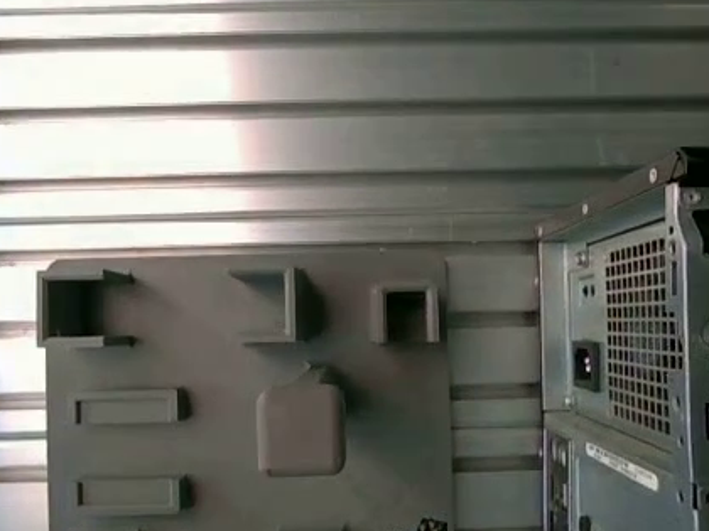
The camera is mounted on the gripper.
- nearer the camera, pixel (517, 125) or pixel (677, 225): pixel (677, 225)
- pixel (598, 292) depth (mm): 314
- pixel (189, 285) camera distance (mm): 365
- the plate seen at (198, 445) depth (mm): 356
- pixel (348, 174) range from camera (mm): 376
